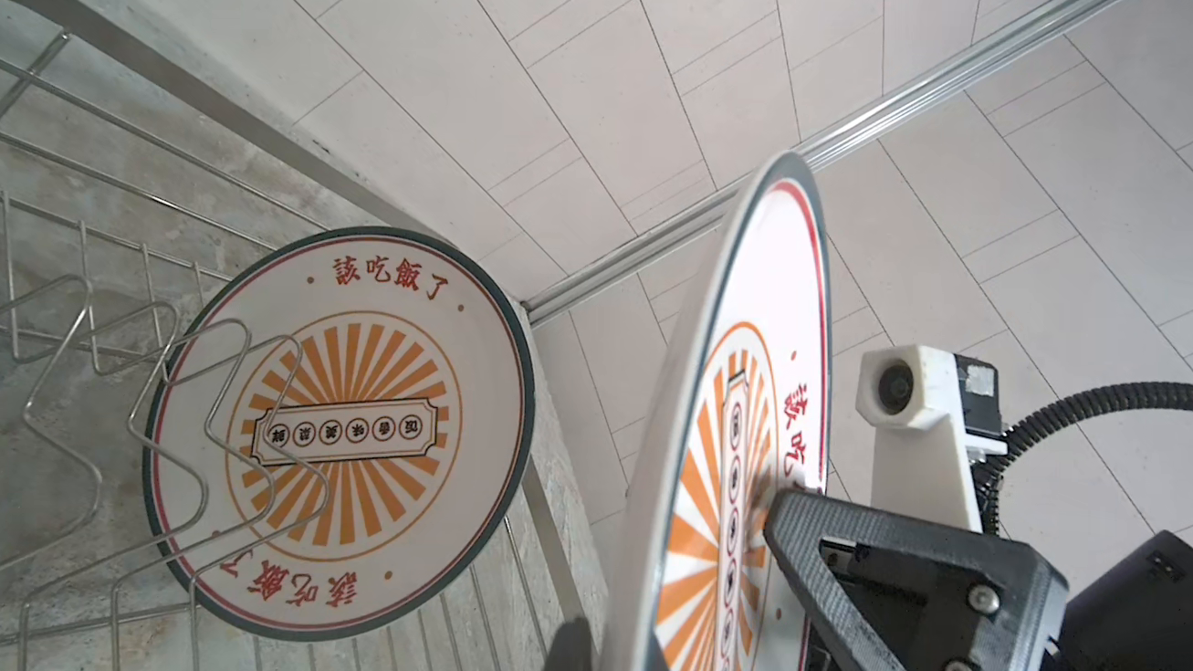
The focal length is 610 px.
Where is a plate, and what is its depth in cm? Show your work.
Position in the image: (343, 405)
Opposite edges: (204, 309), (472, 557)
Apparent size = √((472 - 204)² + (557 - 309)²) = 365 px
Actual size ≈ 16.7 cm
Distance = focal length × actual size / apparent size = 610 × 16.7 / 365 = 27.9 cm
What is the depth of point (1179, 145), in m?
0.719
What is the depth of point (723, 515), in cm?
16.0
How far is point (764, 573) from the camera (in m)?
0.195
